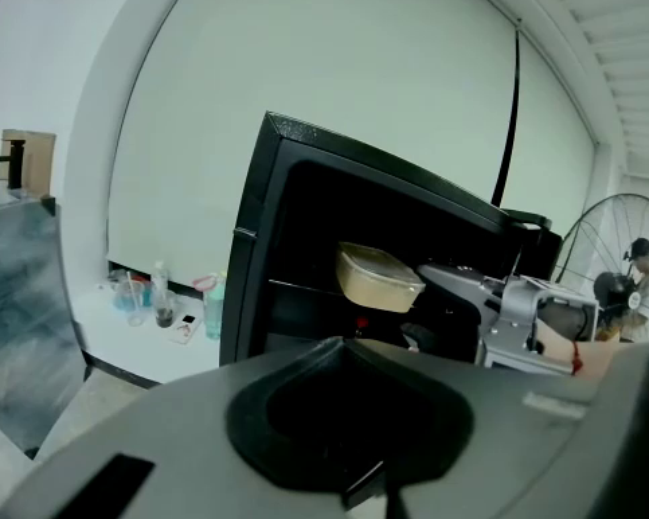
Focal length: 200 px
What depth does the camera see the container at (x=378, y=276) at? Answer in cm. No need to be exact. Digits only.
24
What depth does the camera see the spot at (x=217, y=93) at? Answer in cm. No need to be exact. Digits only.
54
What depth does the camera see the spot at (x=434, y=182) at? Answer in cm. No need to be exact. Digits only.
19
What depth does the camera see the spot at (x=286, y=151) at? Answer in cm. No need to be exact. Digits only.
16
